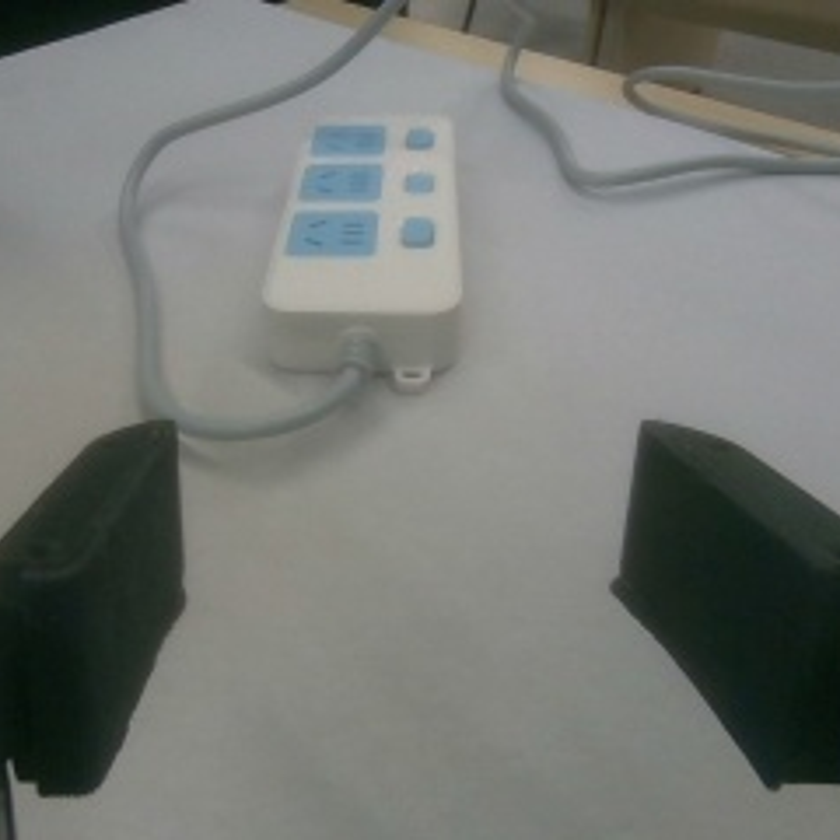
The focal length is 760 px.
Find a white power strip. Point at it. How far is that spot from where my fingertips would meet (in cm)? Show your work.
Where the fingertips would meet: pixel (398, 464), depth ≈ 11.2 cm
White power strip: pixel (369, 264), depth ≈ 27.9 cm
Forward = object depth - fingertip depth = 27.9 - 11.2 = 16.7 cm
Right of the fingertips ≈ 0.3 cm
Down from the fingertips ≈ -6.4 cm
Distance = sqrt(forward^2 + right^2 + down^2) = sqrt(16.7^2 + 0.3^2 + (-6.4)^2) = 17.9 cm
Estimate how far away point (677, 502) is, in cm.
8.9
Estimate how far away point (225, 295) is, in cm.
31.9
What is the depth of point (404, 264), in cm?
27.9
